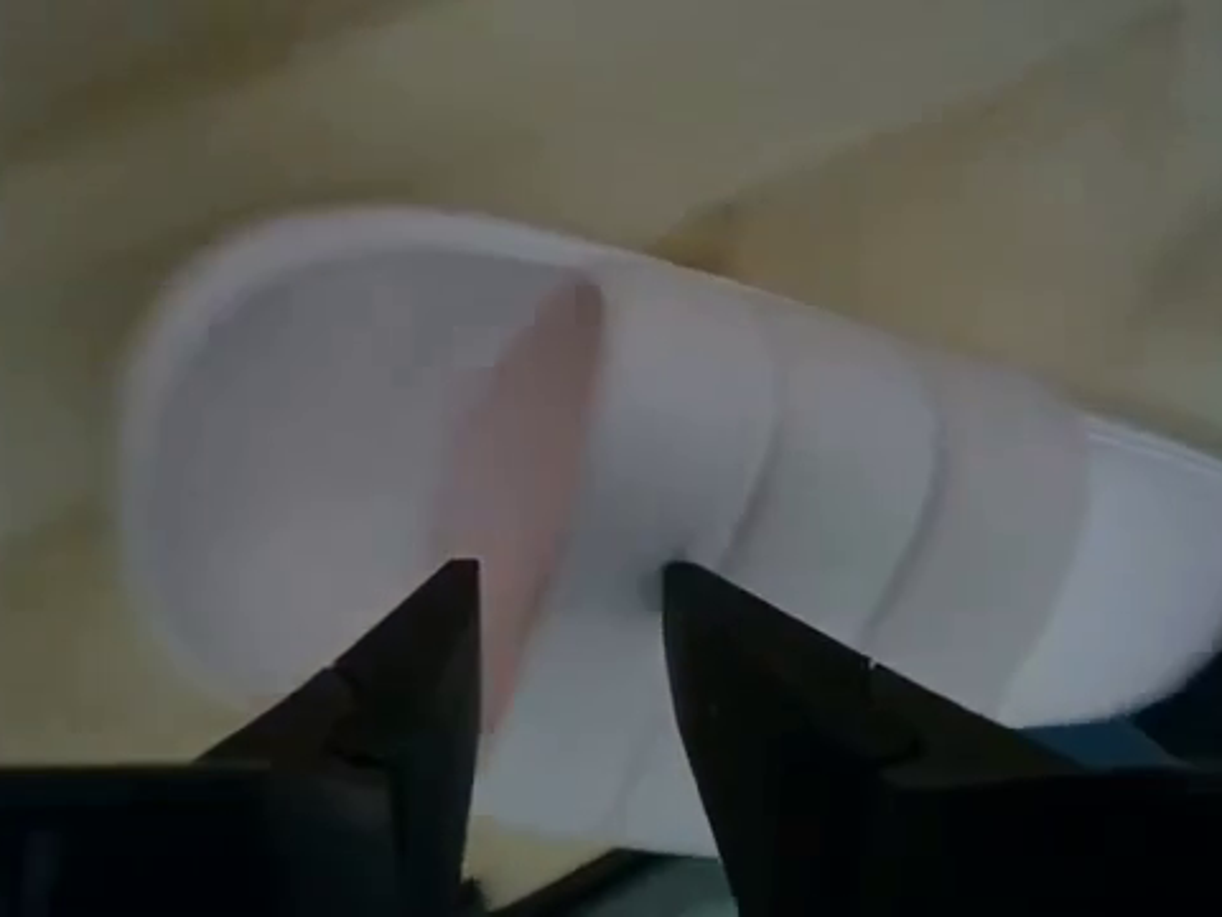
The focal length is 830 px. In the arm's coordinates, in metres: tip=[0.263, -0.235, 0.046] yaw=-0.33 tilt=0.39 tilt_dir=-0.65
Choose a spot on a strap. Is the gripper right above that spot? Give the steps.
Strap: pixel (877, 497)
Where the gripper would land: (565, 595)
Gap right in the image ≈ 0.051 m
Gap up in the image ≈ 0.006 m
Image right, in the arm's axes = (cos(yaw), sin(yaw)) = (cos(-0.33), sin(-0.33)) = (0.946, -0.324)
Image up, in the arm's axes = (-sin(yaw), cos(yaw)) = (0.324, 0.946)
Move = gap right × image right + gap up × image up = 0.051 × (0.946, -0.324) + 0.006 × (0.324, 0.946) = (0.050, -0.011) m
Target = tip + move = (0.263, -0.235) + (0.050, -0.011) = (0.313, -0.246) m
Distance to move = √(0.050² + (-0.011)²) = 0.051 m
Lined up (within 0.02 m)? 0.051 ≥ 0.02, so no
